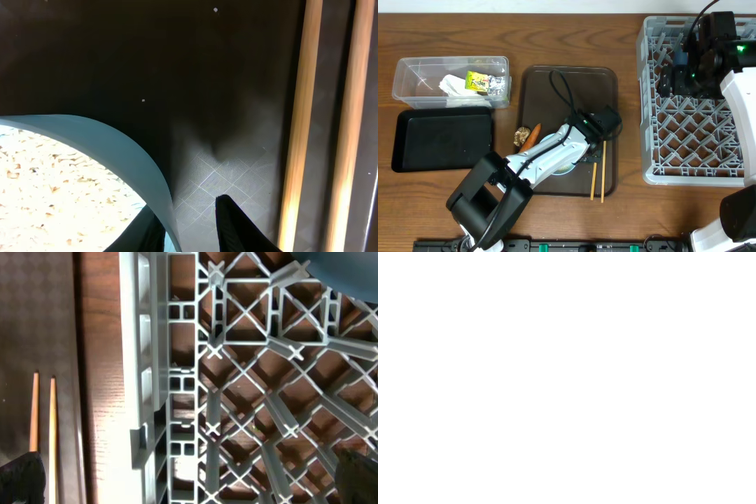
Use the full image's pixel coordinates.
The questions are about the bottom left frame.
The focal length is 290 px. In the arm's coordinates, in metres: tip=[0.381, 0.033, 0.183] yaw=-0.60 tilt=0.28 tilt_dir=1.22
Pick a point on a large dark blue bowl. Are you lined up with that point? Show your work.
Large dark blue bowl: pixel (371, 258)
Spot straight below the gripper: (207, 375)
Error right in the picture ≈ 0.100 m
Error up in the picture ≈ 0.091 m
Picture right, in the arm's axes = (cos(yaw), sin(yaw)) = (cos(-0.60), sin(-0.60)) = (0.825, -0.565)
Picture up, in the arm's axes = (-sin(yaw), cos(yaw)) = (0.565, 0.825)
Move = error right × picture right + error up × picture up = 0.100 × (0.825, -0.565) + 0.091 × (0.565, 0.825) = (0.134, 0.019) m
Goal = tip + move = (0.381, 0.033) + (0.134, 0.019) = (0.515, 0.052) m
Length of the move = √(0.134² + 0.019²) = 0.135 m
Lined up (within 0.02 m)? 0.135 ≥ 0.02, so no
